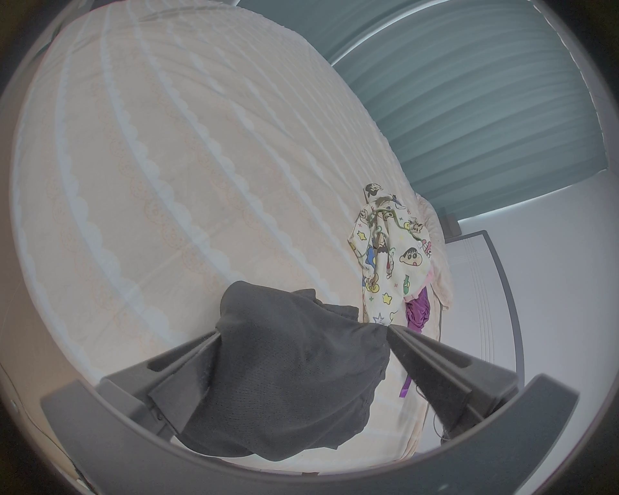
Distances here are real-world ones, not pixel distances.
Straight-line distance, point (364, 195) to point (414, 296)?
=> ~274 millimetres
How far is point (414, 296) from where the picture was taken?
=> ~346 millimetres
Can you tell how far point (223, 163) is from the camera?
=> ~168 millimetres
I want to know how far point (430, 284) is from the camera.
=> ~742 millimetres
Work out which of point (364, 195) and point (227, 218) is closer to the camera.
=> Point (227, 218)
